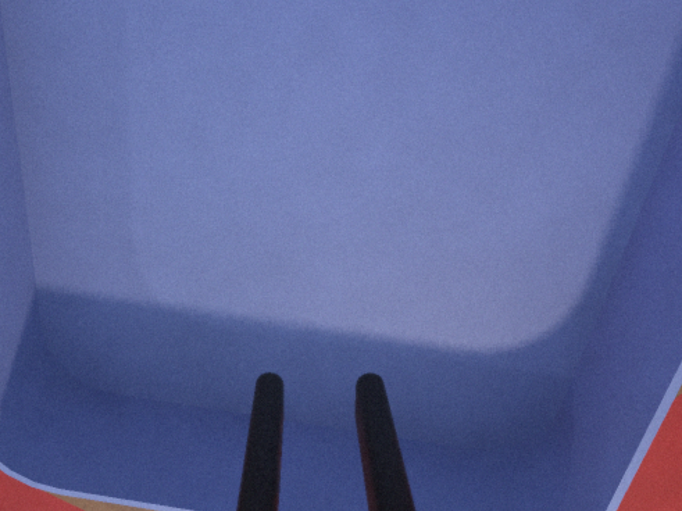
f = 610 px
The spot at pixel 86,372 appears at a camera distance of 11.9 inches.
In this photo, of the spot at pixel 396,308 and the spot at pixel 489,103, the one closer to the camera is the spot at pixel 489,103.
Seen from the camera, the bin at 322,206 lies at a depth of 10.0 inches.
Depth comparison of the spot at pixel 211,96 and the spot at pixel 460,495: the farther is the spot at pixel 460,495.
The spot at pixel 39,25 appears at a camera distance of 8.9 inches.
